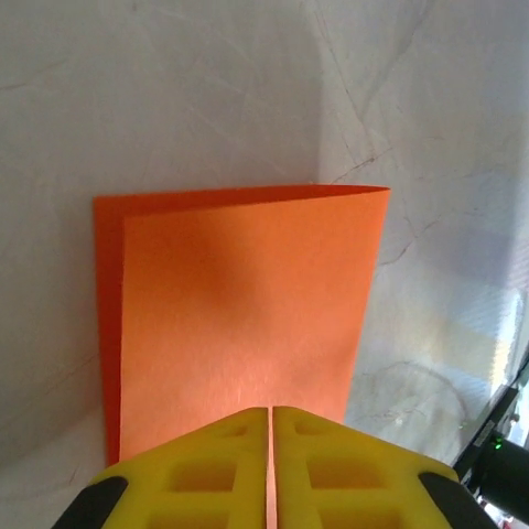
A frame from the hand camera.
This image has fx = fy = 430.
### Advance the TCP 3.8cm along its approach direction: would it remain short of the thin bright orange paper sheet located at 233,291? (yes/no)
no

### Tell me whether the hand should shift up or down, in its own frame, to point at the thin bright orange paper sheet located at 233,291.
up

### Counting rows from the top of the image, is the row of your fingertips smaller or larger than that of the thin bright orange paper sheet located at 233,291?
larger

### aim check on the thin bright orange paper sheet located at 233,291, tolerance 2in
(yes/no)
yes

